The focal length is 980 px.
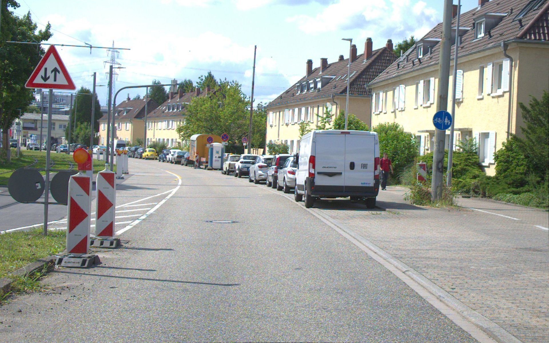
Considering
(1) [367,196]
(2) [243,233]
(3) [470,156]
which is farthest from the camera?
(3) [470,156]

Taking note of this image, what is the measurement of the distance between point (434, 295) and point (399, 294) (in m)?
0.48

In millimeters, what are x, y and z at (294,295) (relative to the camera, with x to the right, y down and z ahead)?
(237, 1375, 10635)

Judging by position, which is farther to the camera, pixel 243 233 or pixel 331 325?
pixel 243 233

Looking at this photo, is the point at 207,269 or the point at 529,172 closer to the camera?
the point at 207,269

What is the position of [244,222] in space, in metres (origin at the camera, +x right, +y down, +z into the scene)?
(-0.63, 1.20, 21.95)

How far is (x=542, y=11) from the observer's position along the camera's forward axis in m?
40.8

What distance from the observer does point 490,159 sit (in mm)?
42630

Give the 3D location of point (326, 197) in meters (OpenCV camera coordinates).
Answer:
(1.54, 0.85, 28.09)

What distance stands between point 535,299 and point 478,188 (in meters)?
28.0

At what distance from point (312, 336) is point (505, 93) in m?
34.5

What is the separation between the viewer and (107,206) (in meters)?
15.2

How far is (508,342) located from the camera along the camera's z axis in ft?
26.1

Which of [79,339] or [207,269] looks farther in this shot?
[207,269]

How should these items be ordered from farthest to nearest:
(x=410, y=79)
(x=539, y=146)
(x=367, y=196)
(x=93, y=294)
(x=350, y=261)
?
(x=410, y=79) → (x=539, y=146) → (x=367, y=196) → (x=350, y=261) → (x=93, y=294)

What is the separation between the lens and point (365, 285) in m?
11.5

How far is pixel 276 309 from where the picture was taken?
9626mm

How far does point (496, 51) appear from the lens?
136 ft

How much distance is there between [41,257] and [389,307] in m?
5.03

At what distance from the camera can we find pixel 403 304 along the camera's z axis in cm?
1008

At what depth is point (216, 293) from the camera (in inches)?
419

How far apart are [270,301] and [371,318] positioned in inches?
54.6

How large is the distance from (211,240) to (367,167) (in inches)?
441
